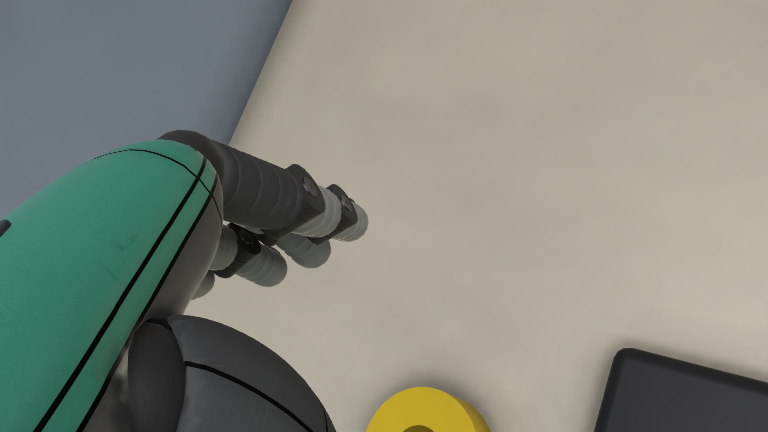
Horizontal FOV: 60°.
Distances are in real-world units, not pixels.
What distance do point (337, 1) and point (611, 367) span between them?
0.39 meters

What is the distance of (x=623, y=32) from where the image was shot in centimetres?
40.9

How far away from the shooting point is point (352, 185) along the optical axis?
1.567 ft

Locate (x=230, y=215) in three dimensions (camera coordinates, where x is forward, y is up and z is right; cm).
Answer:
(15.5, 0.0, -3.6)

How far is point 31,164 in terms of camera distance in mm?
445

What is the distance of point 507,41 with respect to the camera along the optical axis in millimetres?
454

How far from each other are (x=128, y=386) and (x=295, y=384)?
28mm

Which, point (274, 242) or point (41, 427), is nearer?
point (41, 427)

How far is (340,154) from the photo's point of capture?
1.629 feet

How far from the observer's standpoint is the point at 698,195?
0.35 metres

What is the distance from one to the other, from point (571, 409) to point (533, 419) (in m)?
0.02

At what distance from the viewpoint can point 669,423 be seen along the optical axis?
296 millimetres

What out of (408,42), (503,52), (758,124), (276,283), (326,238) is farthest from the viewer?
(408,42)

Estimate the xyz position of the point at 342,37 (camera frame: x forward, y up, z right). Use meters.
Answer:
(0.549, 0.147, -0.034)

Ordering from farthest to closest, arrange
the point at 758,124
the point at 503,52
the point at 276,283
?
the point at 503,52 > the point at 758,124 > the point at 276,283

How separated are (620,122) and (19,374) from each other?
0.36m

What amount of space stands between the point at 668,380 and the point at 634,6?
233 mm

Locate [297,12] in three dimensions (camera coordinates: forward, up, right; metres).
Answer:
(0.596, 0.182, -0.077)

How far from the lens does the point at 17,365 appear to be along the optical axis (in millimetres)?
78

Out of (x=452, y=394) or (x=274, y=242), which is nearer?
(x=274, y=242)

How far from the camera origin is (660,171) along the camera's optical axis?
0.36m

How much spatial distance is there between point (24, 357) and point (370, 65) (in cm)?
46.0
